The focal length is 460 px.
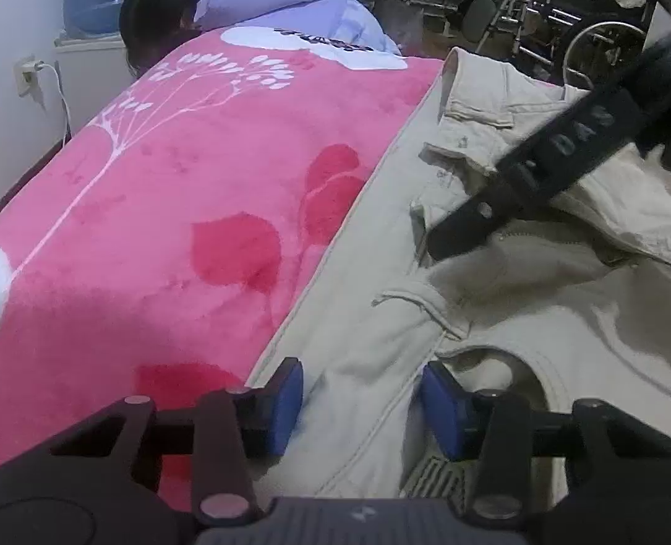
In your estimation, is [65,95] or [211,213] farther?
[65,95]

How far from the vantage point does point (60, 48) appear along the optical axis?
964 millimetres

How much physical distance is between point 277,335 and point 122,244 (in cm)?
9.3

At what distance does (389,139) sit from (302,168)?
0.220 feet

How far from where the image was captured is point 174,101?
30.7cm

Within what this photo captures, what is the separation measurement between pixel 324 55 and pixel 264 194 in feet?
0.76

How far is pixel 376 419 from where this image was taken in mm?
135

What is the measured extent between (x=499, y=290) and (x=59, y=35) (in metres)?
1.32

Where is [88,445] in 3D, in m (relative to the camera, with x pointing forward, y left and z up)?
(0.075, 0.048, -0.034)

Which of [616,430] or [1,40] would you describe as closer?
[616,430]

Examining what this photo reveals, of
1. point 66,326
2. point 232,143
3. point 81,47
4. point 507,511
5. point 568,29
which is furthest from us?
point 568,29

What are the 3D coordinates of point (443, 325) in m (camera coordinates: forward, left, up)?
(0.159, -0.038, -0.019)

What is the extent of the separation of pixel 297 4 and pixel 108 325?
0.66 m

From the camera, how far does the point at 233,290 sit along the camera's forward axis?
0.18 meters

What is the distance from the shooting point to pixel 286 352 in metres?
0.15

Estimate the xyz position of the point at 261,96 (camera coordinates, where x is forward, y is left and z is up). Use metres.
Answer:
(0.316, 0.056, 0.128)

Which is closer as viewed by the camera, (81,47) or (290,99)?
(290,99)

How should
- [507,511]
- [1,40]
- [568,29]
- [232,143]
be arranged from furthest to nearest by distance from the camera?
[568,29], [1,40], [232,143], [507,511]

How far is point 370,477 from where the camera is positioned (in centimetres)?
12.3

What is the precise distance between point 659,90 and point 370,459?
0.480 feet

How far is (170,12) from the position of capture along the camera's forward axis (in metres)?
0.66

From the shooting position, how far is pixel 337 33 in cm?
66.5

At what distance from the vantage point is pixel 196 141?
26.6cm
